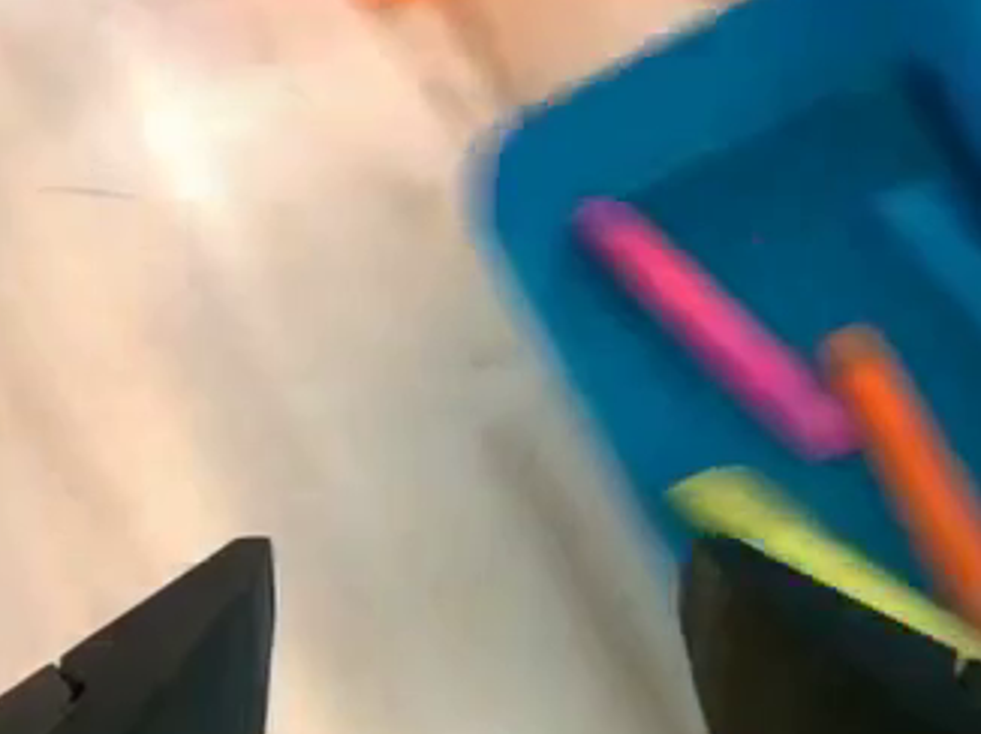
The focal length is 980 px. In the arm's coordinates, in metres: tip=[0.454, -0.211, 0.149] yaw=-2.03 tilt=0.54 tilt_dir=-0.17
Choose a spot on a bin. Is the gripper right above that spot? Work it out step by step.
Bin: at (738, 61)
Going straight down, the gripper lands at: (532, 566)
Offset right in the picture: about 0.049 m
Offset up in the picture: about 0.110 m
Picture right, in the arm's axes = (cos(yaw), sin(yaw)) = (cos(-2.03), sin(-2.03)) = (-0.443, -0.896)
Picture up, in the arm's axes = (-sin(yaw), cos(yaw)) = (0.896, -0.443)
Move = offset right * picture right + offset up * picture up = 0.049 * (-0.443, -0.896) + 0.110 * (0.896, -0.443) = (0.077, -0.093) m
Target = tip + move = (0.454, -0.211) + (0.077, -0.093) = (0.531, -0.304) m
Length of the move = sqrt(0.077^2 + (-0.093)^2) = 0.121 m
Lined up (within 0.02 m)? 0.121 >= 0.02, so no
